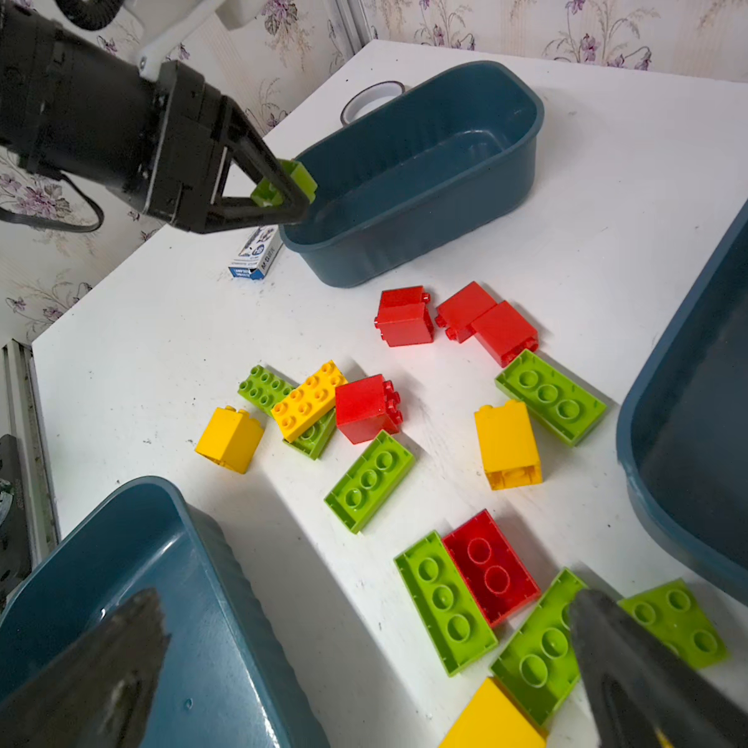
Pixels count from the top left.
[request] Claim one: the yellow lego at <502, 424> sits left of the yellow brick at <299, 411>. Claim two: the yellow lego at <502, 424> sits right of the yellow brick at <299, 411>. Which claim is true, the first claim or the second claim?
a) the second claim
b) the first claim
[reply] a) the second claim
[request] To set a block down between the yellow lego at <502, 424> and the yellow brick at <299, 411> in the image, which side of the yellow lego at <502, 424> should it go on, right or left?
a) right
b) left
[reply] b) left
